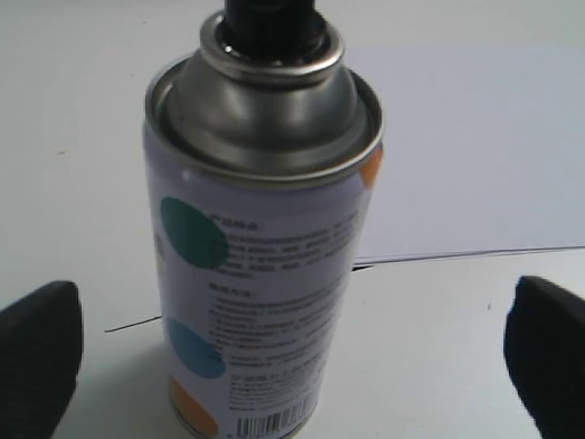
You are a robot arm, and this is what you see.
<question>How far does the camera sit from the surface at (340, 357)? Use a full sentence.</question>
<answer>The depth of the surface at (340, 357) is 235 millimeters.</answer>
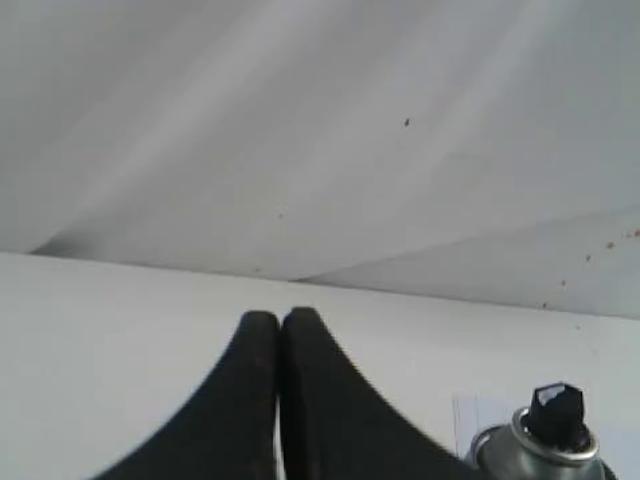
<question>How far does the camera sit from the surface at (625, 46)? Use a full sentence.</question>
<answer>The depth of the surface at (625, 46) is 622 millimeters.</answer>
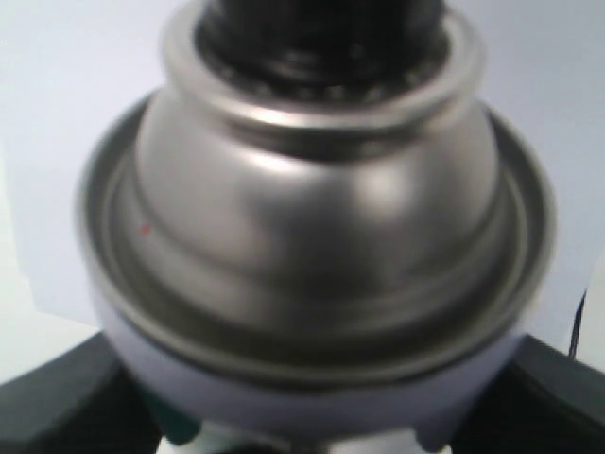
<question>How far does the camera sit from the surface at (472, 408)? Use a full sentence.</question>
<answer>The depth of the surface at (472, 408) is 88 millimeters.</answer>
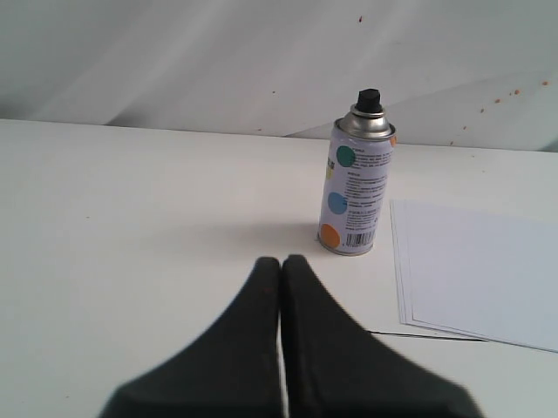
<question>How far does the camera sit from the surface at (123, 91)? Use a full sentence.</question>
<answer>The depth of the surface at (123, 91) is 668 millimeters.</answer>
